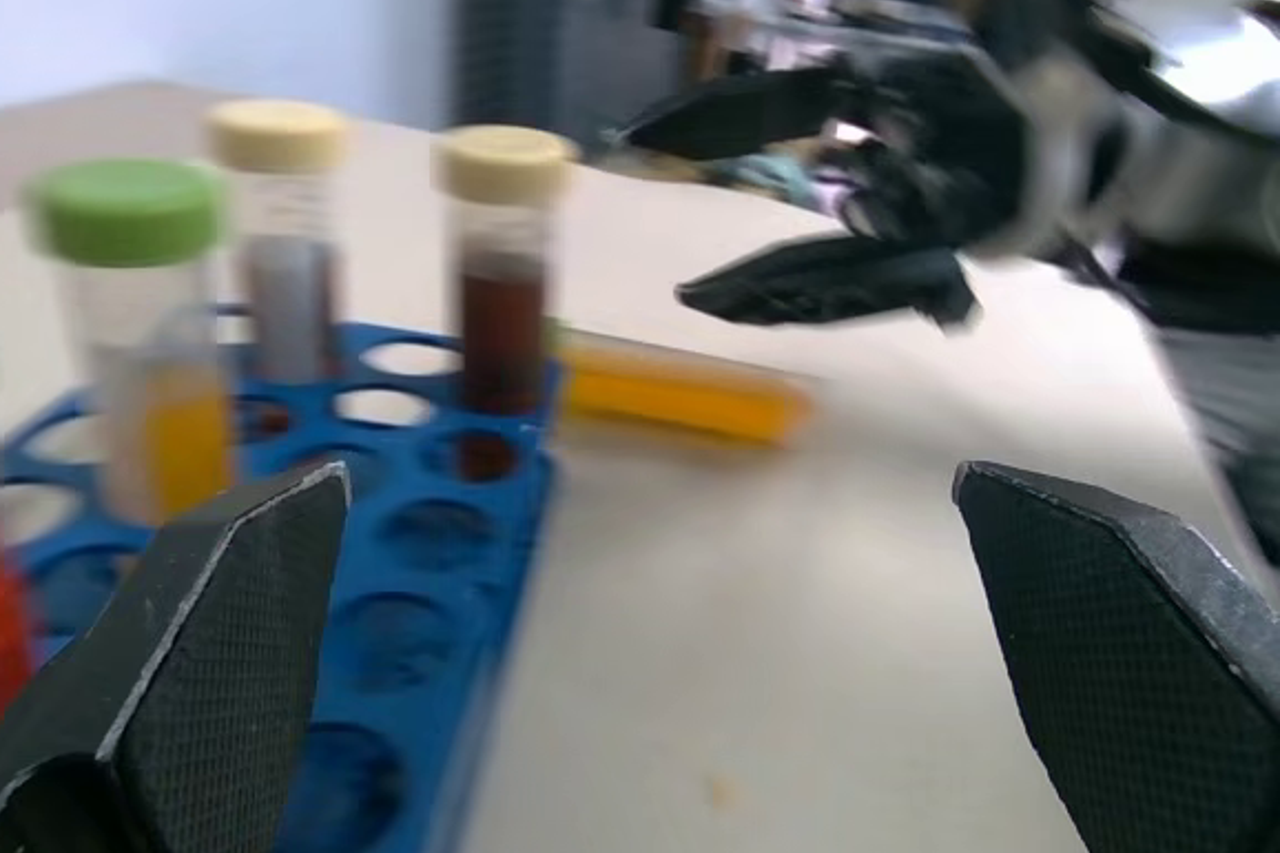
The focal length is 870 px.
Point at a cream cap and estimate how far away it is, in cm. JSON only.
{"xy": [253, 136], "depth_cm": 21.6}
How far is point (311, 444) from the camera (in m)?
0.23
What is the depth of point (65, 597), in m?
0.18
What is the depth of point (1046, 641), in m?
0.08
